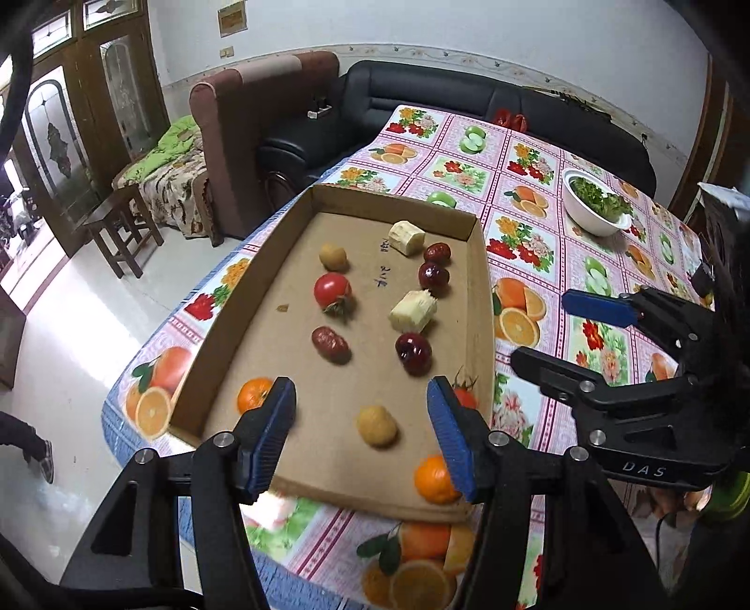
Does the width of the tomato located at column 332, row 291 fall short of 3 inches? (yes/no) Yes
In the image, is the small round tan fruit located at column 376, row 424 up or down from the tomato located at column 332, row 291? Down
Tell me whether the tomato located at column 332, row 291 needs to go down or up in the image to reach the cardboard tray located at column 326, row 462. Down
